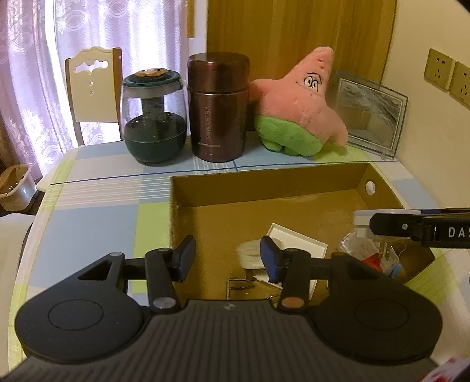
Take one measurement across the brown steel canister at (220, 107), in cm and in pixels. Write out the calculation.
Real span ~ 10.5 cm
Edge pixels: (188, 107), (247, 107)
Span in the image = 247 - 188 = 59 px
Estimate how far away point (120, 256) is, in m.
0.088
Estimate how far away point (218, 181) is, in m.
0.304
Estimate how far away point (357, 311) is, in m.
0.050
